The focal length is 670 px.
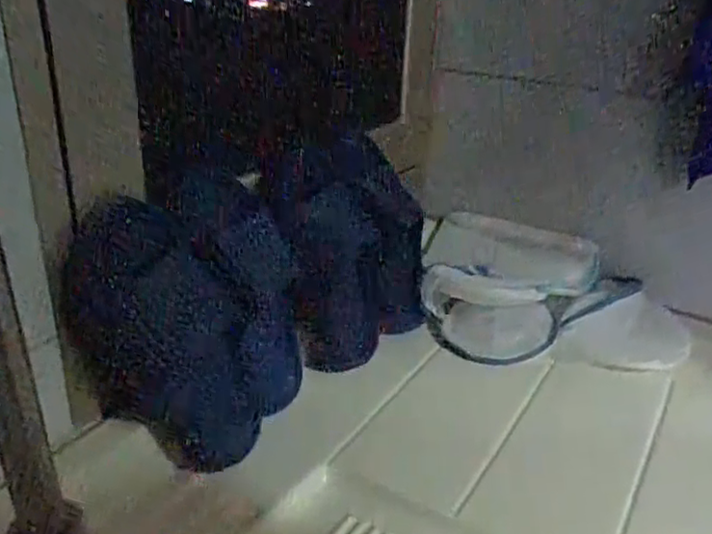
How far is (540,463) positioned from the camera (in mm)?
795

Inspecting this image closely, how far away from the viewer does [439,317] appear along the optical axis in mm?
846

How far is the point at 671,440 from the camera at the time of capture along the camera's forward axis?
742mm

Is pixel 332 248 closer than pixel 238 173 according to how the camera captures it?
No

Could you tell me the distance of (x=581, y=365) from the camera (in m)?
0.799

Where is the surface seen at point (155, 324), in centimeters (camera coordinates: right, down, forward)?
(-20.4, 5.8, 67.6)

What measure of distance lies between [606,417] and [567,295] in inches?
6.22

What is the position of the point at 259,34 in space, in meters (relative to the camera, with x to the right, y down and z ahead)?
(-0.070, -0.170, 0.486)

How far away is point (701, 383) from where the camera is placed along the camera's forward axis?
769mm

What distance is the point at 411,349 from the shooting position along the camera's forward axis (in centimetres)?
82.8

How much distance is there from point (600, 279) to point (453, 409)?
0.878ft

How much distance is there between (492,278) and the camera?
0.863 metres

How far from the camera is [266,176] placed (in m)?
0.678

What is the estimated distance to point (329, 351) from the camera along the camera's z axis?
0.803 m

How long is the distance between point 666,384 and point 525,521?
23.2cm

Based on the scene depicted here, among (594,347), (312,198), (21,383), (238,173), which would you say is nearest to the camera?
(21,383)

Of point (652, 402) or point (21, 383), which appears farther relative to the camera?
point (652, 402)

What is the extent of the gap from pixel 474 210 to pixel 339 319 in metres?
0.276

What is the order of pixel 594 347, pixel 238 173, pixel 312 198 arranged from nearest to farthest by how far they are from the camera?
pixel 238 173 → pixel 312 198 → pixel 594 347

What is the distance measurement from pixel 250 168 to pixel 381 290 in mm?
250

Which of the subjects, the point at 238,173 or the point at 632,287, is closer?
the point at 238,173

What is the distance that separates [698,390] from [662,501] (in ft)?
0.432

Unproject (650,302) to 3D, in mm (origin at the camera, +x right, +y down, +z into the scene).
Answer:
(383, 46, 865)
